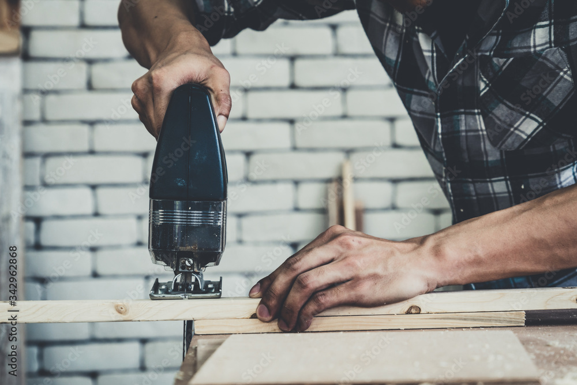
Prompt: Check which is bigger: the wooden plank located at 372,323 or the jigsaw power tool located at 188,196.
Response: The wooden plank.

Prompt: how wide would u say the jigsaw power tool located at 188,196 is
Response: 0.069 meters.

Prompt: How much distance separates the camera from the wooden plank located at 372,323?
Response: 0.584 meters.

